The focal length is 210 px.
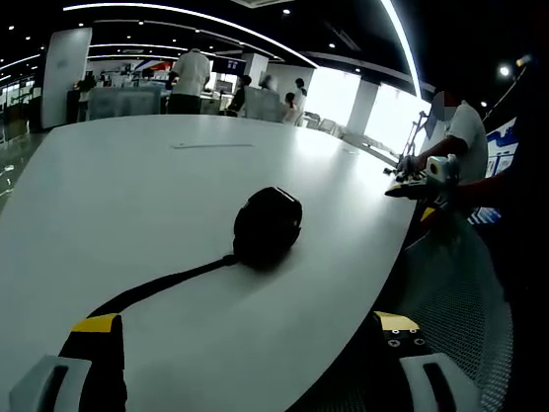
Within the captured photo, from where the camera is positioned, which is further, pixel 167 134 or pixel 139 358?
pixel 167 134

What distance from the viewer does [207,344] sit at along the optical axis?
0.147 m

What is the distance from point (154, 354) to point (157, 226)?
17.0cm

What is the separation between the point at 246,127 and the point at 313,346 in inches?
35.16

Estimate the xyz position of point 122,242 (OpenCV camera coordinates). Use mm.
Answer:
(-185, 44, 205)

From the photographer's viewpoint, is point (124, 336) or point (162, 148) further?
point (162, 148)

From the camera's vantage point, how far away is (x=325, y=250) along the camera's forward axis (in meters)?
0.303

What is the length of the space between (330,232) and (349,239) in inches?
1.45

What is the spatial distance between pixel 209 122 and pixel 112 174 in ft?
2.038

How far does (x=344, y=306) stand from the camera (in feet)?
0.722

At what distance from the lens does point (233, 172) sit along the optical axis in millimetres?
446

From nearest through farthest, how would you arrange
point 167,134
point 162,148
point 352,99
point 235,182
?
point 235,182 → point 162,148 → point 167,134 → point 352,99

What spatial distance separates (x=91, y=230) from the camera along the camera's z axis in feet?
0.650

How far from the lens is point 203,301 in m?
0.182

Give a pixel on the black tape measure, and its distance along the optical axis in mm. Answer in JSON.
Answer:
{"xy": [268, 225], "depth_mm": 230}

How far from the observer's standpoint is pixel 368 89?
4766 mm

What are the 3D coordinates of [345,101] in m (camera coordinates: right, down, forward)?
(2.090, -3.032, 5.292)

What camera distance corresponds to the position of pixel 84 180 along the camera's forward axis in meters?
0.276
